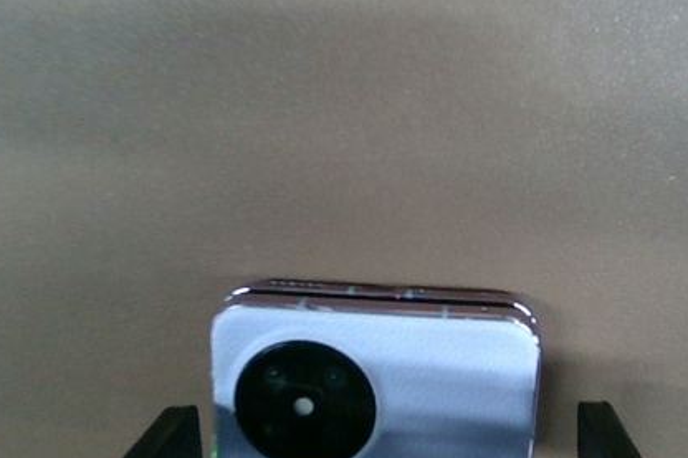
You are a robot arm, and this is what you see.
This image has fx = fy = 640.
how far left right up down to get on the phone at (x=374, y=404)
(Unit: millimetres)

Left: 2mm and up: 12mm

